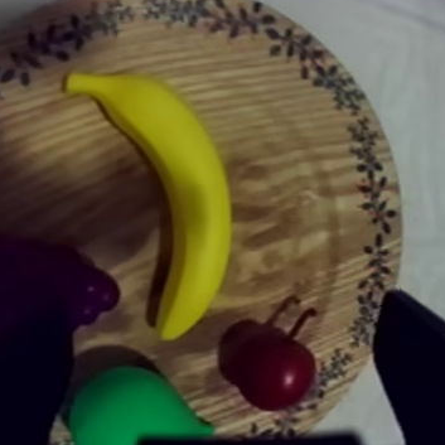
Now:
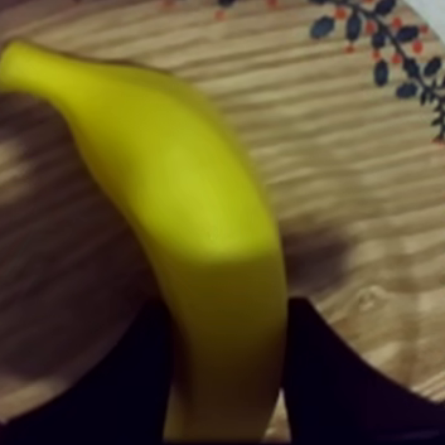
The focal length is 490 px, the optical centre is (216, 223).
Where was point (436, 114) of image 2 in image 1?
[335, 94]
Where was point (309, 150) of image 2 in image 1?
[269, 108]
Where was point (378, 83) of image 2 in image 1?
[303, 77]
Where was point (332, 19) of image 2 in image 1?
[279, 46]
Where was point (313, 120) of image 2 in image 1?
[270, 93]
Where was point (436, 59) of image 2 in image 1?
[334, 67]
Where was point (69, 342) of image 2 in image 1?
[144, 203]
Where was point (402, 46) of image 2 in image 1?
[315, 59]
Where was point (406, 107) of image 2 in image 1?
[318, 90]
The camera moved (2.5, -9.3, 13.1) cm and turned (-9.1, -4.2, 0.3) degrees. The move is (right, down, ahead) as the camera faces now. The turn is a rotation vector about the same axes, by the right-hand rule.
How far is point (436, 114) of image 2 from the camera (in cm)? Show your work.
Same point in image 1: (335, 94)
Lens distortion: too large to triangulate
Depth: about 14.6 cm
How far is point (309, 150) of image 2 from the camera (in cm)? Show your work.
Same point in image 1: (269, 108)
Lens distortion: small
Without the rotation = (269, 108) rotated by (9.1, 4.2, -0.3) degrees = (309, 20)
Disparity in y = 20 - 150 = -130 px
Pixels from centre = 20 - 223 = -203 px
Depth = (focal length * move down - pixels from centre * move ahead) / disparity = (490 * (-9.3) - (-203) * 13.1) / (-130) = (-4557 - (-2659.3)) / (-130) = -1897.7 / (-130) = 14.6 cm
